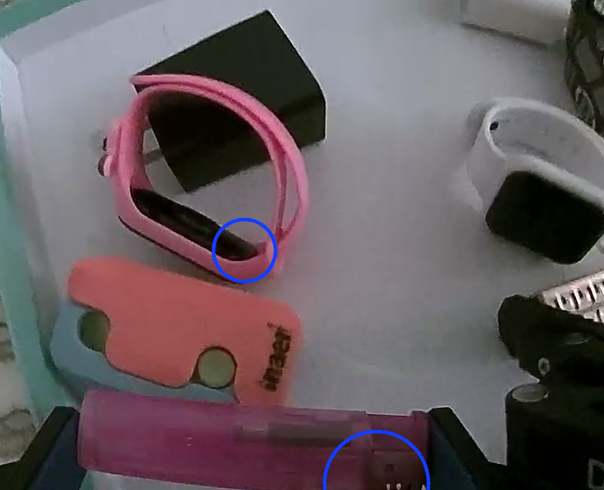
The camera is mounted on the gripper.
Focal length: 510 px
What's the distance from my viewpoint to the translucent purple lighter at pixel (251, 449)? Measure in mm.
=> About 103 millimetres from the camera.
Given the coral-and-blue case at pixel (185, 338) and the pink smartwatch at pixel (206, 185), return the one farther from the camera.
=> The pink smartwatch is farther.
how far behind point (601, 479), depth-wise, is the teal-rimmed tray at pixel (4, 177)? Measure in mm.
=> Approximately 80 millimetres.
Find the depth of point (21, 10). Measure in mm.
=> About 163 millimetres from the camera.
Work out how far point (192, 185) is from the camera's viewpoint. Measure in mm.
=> Around 161 millimetres.
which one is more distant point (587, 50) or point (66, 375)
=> Farther: point (587, 50)
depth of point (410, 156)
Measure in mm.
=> 173 millimetres.
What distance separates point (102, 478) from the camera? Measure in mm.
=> Approximately 132 millimetres.
